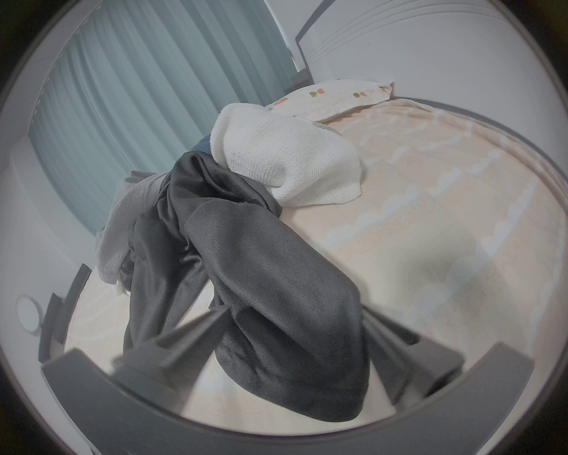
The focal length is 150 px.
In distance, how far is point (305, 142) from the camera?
119 mm

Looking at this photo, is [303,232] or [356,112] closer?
[303,232]

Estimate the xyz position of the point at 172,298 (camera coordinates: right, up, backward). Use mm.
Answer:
(-114, -72, -127)

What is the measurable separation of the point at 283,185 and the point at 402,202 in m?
0.107

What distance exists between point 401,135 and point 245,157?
9.53 inches

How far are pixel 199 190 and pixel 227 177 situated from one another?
33 mm

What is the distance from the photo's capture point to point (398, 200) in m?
0.111

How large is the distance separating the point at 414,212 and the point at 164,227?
0.808 ft

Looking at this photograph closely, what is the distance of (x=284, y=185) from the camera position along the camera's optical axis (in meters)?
0.142

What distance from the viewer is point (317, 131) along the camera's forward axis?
12.4cm

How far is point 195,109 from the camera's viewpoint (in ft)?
3.038

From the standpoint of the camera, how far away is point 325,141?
0.400 feet

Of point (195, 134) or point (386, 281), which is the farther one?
point (195, 134)

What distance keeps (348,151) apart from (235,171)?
11.5 cm

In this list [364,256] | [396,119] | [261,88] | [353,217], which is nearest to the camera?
[364,256]

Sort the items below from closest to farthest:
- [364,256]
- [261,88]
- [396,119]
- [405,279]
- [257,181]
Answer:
[405,279], [364,256], [257,181], [396,119], [261,88]

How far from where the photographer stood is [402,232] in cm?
9.2

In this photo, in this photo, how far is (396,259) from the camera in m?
0.083

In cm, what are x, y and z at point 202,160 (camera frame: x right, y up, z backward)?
(-9.0, 7.5, -15.0)

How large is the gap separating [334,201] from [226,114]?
0.449ft

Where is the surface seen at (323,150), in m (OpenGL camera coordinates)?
(0.034, 0.067, -0.121)

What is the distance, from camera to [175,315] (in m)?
0.119

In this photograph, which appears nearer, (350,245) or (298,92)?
(350,245)
